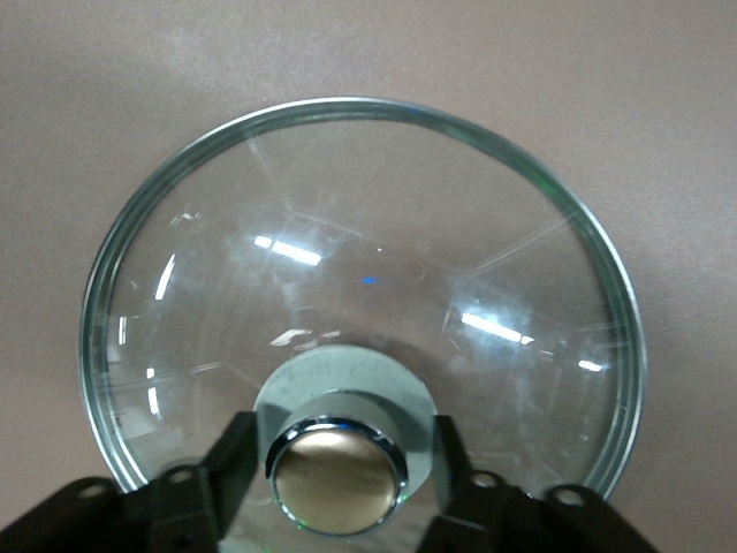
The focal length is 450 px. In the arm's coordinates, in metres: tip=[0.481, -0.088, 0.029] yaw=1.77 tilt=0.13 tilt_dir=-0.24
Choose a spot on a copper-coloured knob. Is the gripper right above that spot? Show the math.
Copper-coloured knob: pixel (334, 476)
Going straight down, the gripper lands at: (344, 450)
Gap right in the picture ≈ -0.001 m
Gap up in the picture ≈ 0.006 m (measured in the arm's xy plane; from this camera angle, the point appears below the landing spot)
Picture right, in the arm's axes = (cos(yaw), sin(yaw)) = (cos(1.77), sin(1.77)) = (-0.198, 0.980)
Picture up, in the arm's axes = (-sin(yaw), cos(yaw)) = (-0.980, -0.198)
Move = gap right × picture right + gap up × picture up = -0.001 × (-0.198, 0.980) + 0.006 × (-0.980, -0.198) = (-0.006, -0.002) m
Target = tip + move = (0.481, -0.088) + (-0.006, -0.002) = (0.475, -0.090) m
Length of the move = √((-0.006)² + (-0.002)²) = 0.006 m
Lined up (within 0.02 m)? 0.006 < 0.02, so yes
